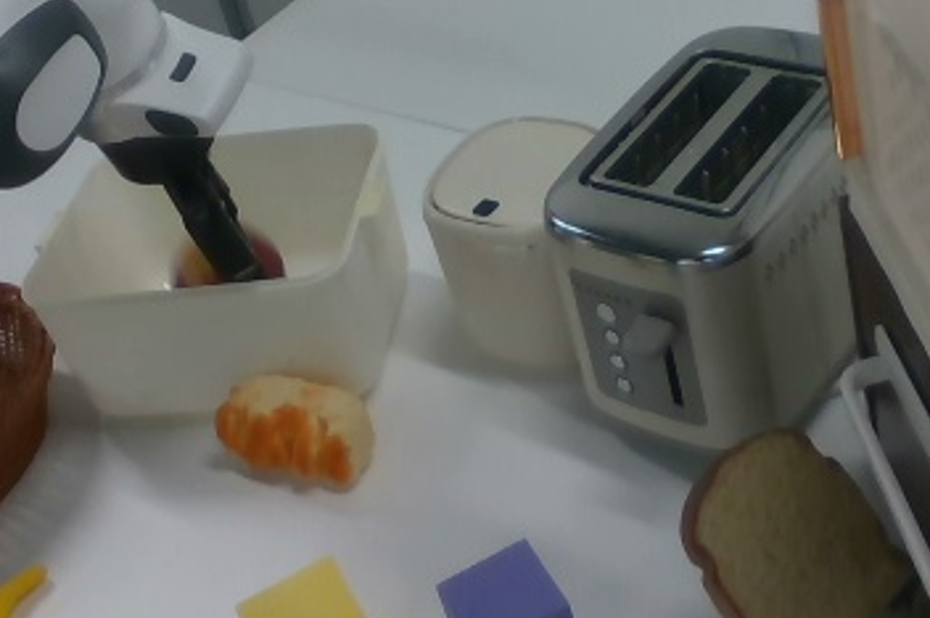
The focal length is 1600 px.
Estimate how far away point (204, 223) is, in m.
1.04
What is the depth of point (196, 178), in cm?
105.8
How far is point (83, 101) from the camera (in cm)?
91.4
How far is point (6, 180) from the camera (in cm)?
89.6
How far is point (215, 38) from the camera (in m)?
1.00
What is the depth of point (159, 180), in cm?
104.8
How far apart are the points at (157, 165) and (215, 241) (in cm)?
6.4
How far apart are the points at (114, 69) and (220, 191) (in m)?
0.15
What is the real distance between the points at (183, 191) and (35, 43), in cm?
20.3
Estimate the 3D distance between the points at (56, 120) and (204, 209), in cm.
16.5
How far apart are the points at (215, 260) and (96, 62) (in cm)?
19.4
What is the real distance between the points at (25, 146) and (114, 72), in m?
0.10
